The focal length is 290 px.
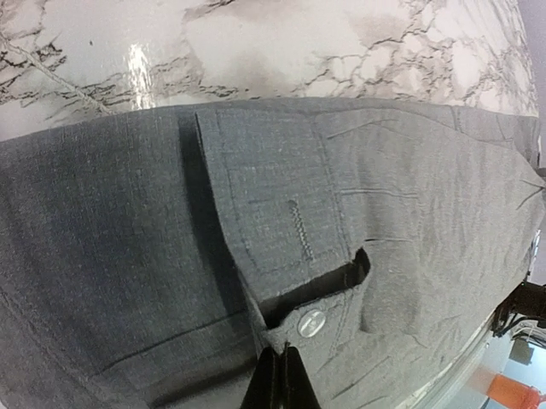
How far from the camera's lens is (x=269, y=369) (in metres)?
0.076

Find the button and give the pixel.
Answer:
[312, 321]

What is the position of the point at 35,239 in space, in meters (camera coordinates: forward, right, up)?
(0.074, -0.083, -0.010)

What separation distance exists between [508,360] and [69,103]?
3.536 ft

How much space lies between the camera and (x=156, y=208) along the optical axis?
96 millimetres

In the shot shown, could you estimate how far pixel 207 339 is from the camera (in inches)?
4.37

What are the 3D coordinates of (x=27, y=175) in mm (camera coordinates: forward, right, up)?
(70, -83, 12)

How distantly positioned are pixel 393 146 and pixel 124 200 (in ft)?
0.451

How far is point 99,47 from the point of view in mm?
78

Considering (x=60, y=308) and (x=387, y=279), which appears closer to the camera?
(x=60, y=308)

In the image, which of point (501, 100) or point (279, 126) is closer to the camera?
point (279, 126)

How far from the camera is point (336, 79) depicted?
130 mm

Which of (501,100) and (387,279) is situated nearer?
(387,279)

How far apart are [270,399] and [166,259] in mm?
62

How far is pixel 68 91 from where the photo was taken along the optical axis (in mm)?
76

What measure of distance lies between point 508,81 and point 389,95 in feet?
0.934

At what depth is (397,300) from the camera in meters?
0.167

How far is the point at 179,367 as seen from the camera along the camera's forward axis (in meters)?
0.105

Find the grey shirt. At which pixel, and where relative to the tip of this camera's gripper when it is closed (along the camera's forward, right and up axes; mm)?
(129, 256), offset (-1, -54, 37)
